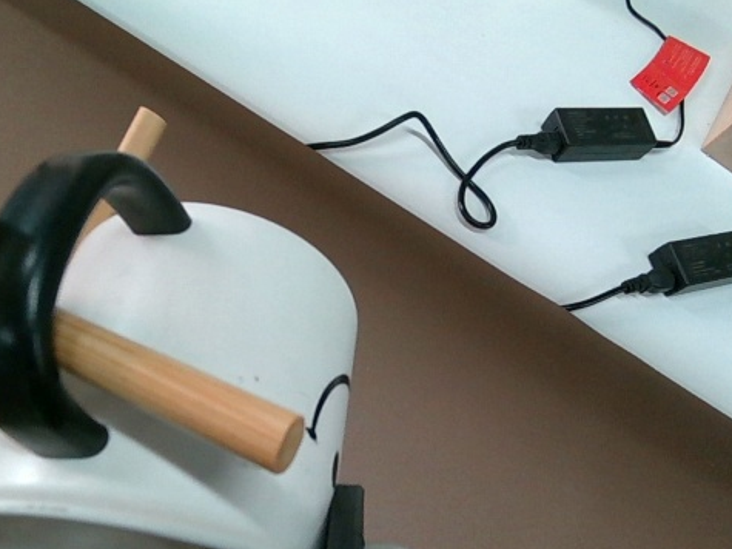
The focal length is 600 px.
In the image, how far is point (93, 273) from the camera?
0.128 metres

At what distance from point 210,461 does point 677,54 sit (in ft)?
2.334

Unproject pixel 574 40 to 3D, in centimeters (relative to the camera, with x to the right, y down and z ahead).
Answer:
(21.9, -24.5, 63.7)

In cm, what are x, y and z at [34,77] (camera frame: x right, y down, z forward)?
(-26.7, -15.8, 48.0)

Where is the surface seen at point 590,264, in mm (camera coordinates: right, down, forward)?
(200, -9, 534)

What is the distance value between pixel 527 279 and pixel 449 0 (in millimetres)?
305

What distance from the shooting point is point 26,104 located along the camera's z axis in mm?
468

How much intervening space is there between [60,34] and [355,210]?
28.8 cm

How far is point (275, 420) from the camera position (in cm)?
8.8

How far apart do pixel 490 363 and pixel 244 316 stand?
0.374m

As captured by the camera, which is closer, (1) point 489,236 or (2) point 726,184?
(1) point 489,236

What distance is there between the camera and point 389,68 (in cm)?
56.1

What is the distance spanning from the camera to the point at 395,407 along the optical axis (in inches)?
17.43

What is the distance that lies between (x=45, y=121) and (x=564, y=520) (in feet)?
1.651

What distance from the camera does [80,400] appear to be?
110mm

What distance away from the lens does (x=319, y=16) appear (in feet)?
1.858

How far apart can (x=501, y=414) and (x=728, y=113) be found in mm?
404

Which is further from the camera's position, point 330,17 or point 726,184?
point 726,184

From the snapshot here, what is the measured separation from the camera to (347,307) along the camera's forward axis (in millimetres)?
163

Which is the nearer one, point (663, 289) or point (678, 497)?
point (678, 497)

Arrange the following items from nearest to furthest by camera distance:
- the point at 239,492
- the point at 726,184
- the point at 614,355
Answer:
the point at 239,492 → the point at 614,355 → the point at 726,184

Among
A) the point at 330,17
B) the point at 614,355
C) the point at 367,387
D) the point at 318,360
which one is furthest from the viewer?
the point at 330,17

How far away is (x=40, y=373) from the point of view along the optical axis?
0.086m
